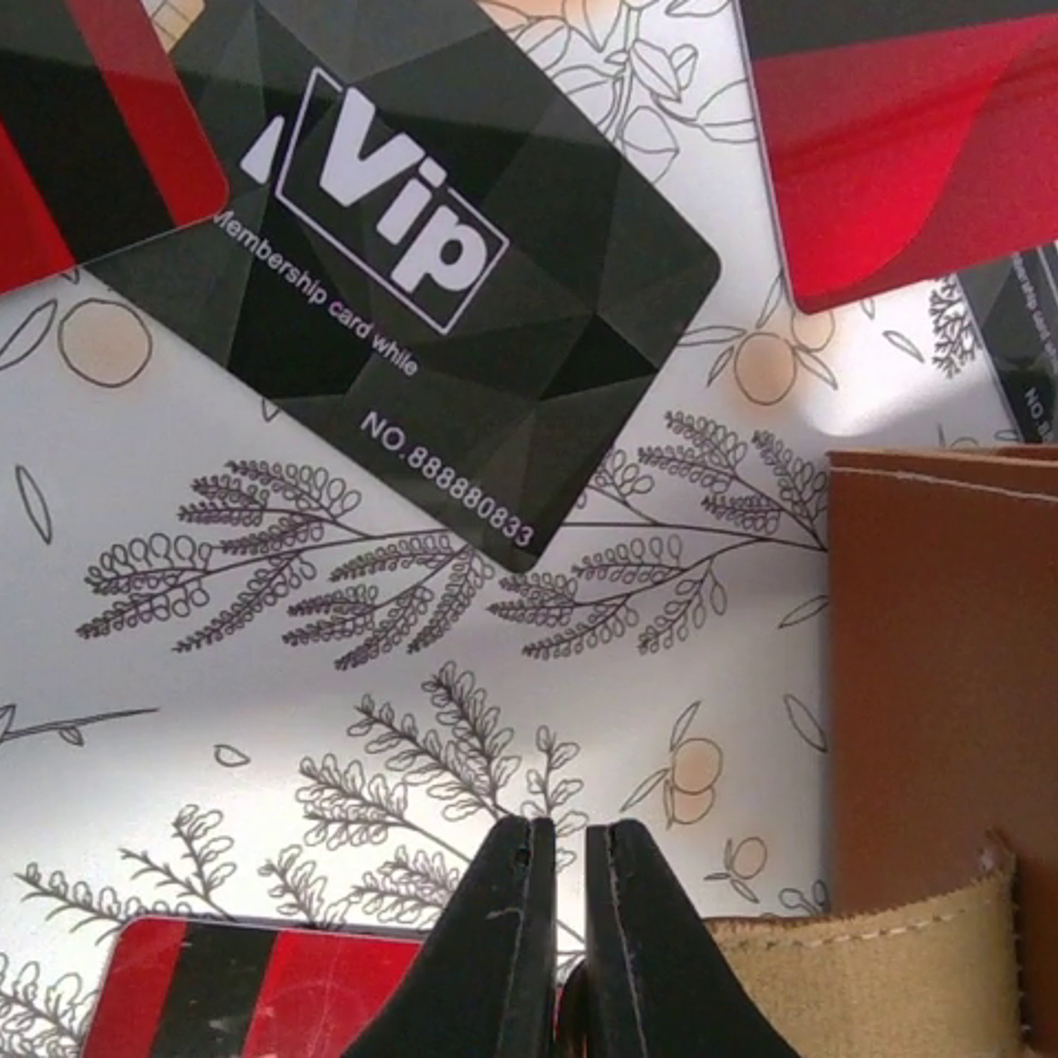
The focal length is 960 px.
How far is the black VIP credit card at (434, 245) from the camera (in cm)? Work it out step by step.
True span: about 6.8 cm
Edges: (174, 62), (642, 393)
Span in pixels = sqrt((642 - 174)^2 + (393 - 62)^2) = 573 px
Distance from the camera = focal length * true span / span in pixels = 960 * 6.8 / 573 = 11.4 cm
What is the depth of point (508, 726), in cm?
12.9
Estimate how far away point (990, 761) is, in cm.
11.6
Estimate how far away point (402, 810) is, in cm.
12.3
